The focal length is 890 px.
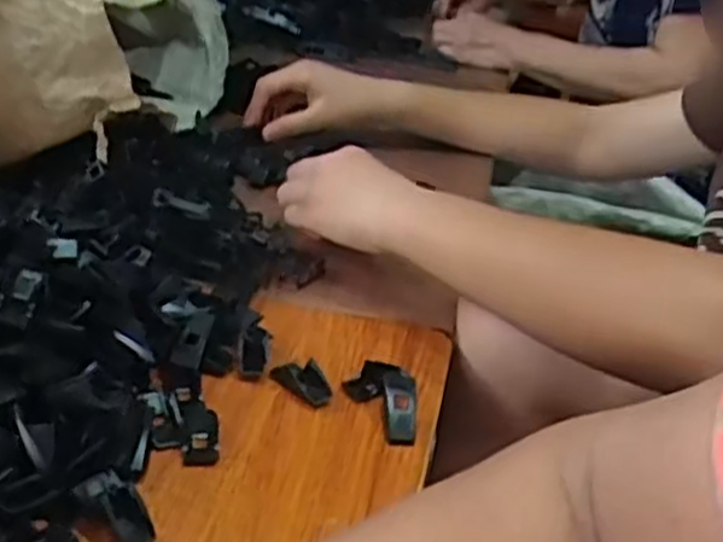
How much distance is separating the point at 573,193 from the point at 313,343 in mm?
687

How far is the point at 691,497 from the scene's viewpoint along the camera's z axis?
26.7cm

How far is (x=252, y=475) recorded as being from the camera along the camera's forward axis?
446 mm

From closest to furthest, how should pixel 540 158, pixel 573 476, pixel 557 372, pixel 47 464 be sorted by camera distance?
pixel 573 476, pixel 47 464, pixel 557 372, pixel 540 158

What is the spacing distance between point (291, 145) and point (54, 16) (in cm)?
30.2

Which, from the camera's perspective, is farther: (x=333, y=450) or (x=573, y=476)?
(x=333, y=450)

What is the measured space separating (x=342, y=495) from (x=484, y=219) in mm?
206

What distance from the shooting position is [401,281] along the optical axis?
655 millimetres

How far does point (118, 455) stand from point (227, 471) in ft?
0.189

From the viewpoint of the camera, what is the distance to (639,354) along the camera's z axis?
0.472 meters

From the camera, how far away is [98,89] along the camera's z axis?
2.154ft

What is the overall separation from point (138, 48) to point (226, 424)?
0.702m

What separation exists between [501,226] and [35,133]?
0.383 m

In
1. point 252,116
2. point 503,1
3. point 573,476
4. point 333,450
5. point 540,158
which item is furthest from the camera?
point 503,1

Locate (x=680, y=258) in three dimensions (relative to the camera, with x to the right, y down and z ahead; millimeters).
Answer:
(161, -6, 464)

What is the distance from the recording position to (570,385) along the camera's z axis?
523mm

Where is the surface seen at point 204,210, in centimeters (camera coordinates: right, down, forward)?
(-11.5, -4.4, 64.7)

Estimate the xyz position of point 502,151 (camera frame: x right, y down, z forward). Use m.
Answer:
(0.152, -0.129, 0.988)

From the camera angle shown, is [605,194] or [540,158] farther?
[605,194]

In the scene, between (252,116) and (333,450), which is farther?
(252,116)

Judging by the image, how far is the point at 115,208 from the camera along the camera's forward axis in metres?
0.633

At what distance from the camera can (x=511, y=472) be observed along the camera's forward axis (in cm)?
31.8

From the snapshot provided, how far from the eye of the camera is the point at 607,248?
1.584 ft
